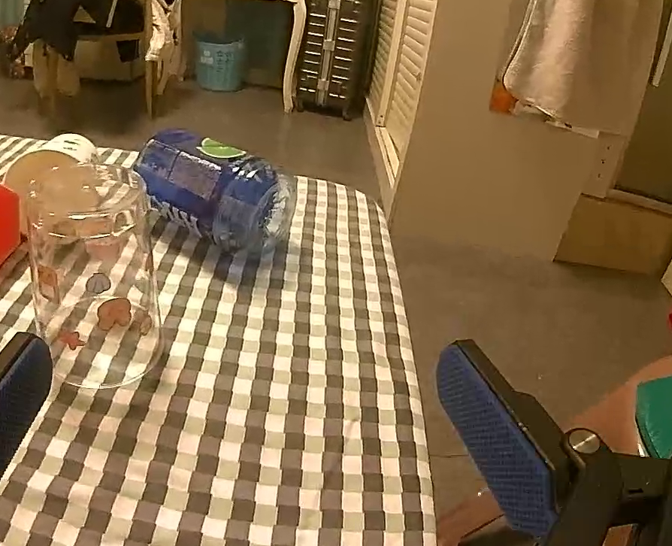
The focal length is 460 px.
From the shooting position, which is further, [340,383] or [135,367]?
[340,383]

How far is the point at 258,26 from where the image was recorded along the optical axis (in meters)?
2.333

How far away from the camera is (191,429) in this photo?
202 millimetres

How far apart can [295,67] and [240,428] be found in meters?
2.285

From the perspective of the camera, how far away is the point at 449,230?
4.638 ft

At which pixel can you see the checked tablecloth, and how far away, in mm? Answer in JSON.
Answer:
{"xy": [246, 422], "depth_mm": 214}

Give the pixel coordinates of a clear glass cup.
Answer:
[95, 275]

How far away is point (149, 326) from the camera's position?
0.211m

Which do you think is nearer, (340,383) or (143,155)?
(340,383)

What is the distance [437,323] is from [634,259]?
3.251 feet

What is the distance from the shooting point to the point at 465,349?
0.105 metres

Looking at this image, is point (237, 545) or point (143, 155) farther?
point (143, 155)

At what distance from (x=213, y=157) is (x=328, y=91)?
2127 mm

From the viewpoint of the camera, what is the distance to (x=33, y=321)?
22.5 centimetres

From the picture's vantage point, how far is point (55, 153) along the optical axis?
25.4cm

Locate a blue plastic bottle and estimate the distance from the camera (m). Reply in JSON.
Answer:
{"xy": [216, 193], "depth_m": 0.287}

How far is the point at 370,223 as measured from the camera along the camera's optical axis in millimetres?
401

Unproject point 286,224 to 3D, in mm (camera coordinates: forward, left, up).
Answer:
(369, 39, 39)

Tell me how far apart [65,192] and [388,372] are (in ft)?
0.635

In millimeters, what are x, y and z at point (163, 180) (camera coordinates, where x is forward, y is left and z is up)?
(304, 120, 64)
